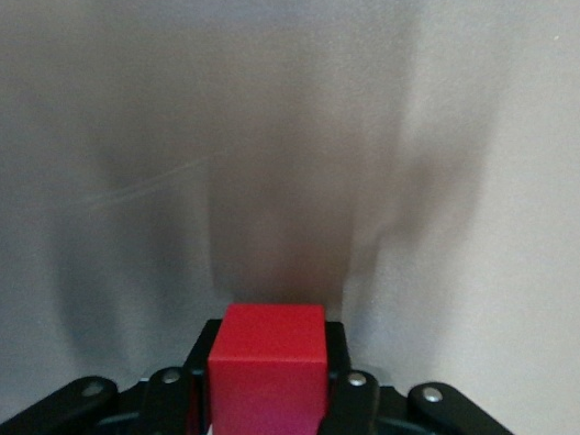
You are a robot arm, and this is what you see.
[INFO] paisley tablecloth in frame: no
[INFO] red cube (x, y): (271,374)
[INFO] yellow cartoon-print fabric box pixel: can't see any yellow cartoon-print fabric box
